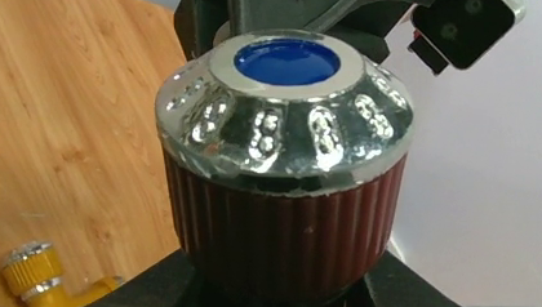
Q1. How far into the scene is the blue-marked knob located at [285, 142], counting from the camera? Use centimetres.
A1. The depth is 7.0 cm.

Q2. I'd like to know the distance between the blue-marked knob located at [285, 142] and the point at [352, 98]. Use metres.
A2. They're about 0.012 m apart.

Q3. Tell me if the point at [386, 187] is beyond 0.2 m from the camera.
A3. no

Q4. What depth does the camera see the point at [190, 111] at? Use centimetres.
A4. About 7.6 cm.

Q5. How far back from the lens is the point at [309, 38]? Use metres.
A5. Depth: 0.089 m.

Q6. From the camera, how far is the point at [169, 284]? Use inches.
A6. Depth: 3.6 in.

